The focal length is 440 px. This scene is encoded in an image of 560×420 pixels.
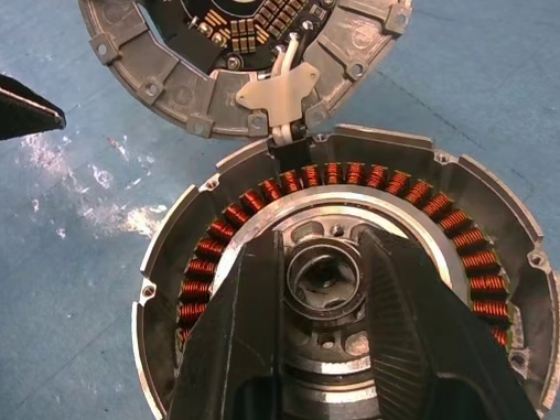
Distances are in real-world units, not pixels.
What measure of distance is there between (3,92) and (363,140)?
0.338 feet

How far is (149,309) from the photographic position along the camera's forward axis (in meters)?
0.107

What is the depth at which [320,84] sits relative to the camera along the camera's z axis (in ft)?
0.408

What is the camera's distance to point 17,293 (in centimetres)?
15.2

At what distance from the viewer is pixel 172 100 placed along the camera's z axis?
12.5 centimetres

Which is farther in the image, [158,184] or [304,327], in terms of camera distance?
[158,184]

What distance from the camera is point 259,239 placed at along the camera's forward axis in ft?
0.303

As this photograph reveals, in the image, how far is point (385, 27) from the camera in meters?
0.117

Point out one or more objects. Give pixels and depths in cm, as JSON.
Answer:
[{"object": "motor housing", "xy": [348, 295], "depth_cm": 10.4}]

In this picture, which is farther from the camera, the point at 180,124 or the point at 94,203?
the point at 94,203

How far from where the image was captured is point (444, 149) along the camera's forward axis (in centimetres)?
15.6

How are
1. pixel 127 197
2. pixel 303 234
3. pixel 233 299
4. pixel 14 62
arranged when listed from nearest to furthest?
1. pixel 233 299
2. pixel 303 234
3. pixel 127 197
4. pixel 14 62

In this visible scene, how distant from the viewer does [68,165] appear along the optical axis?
0.597 ft

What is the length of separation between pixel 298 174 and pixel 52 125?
7.6 cm

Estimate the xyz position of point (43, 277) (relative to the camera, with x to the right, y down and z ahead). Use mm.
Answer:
(-84, 24, 154)

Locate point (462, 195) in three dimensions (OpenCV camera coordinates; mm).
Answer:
(48, -4, 116)

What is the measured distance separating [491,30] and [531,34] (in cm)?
1.6

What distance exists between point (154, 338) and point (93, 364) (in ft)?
0.137
